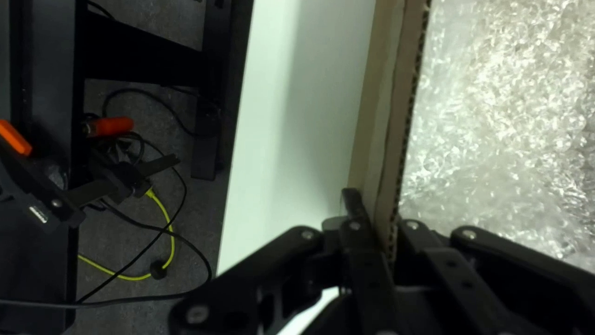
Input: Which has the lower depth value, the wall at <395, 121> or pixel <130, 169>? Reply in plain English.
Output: The wall at <395, 121> is in front.
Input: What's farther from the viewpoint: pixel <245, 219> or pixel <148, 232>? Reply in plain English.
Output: pixel <148, 232>
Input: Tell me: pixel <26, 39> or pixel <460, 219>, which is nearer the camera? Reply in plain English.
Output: Pixel <460, 219> is nearer the lens.
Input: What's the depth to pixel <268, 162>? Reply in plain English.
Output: The camera is 22.9 centimetres from pixel <268, 162>.
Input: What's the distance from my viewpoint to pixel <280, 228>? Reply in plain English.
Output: Close to 23.8 centimetres.
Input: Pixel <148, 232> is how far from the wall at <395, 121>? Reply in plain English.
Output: 115.6 centimetres or so.
